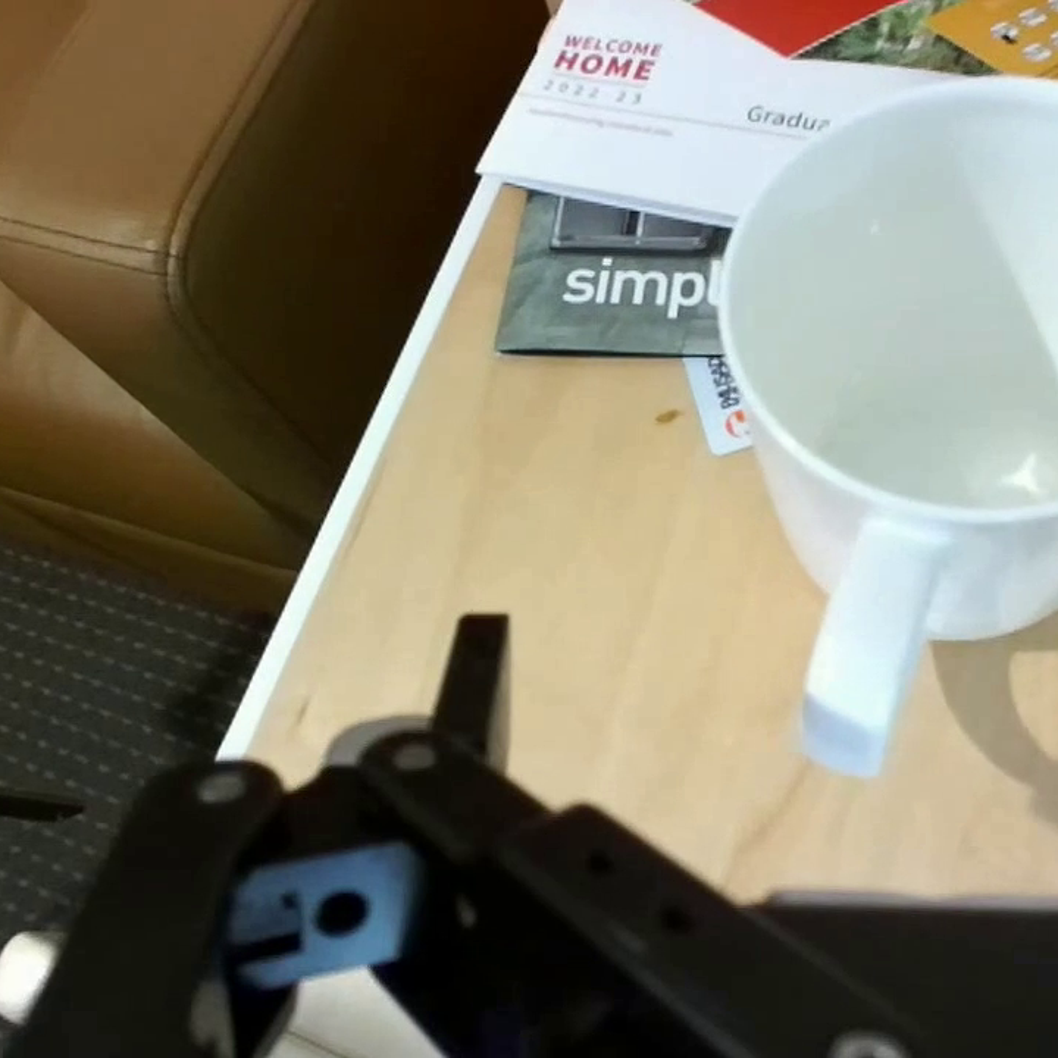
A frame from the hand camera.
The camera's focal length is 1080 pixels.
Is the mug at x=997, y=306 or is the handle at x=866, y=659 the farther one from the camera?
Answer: The mug
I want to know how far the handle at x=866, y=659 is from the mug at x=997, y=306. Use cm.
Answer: 10.7 centimetres
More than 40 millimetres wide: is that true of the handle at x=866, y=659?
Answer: No
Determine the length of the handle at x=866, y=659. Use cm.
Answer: 4.2 centimetres
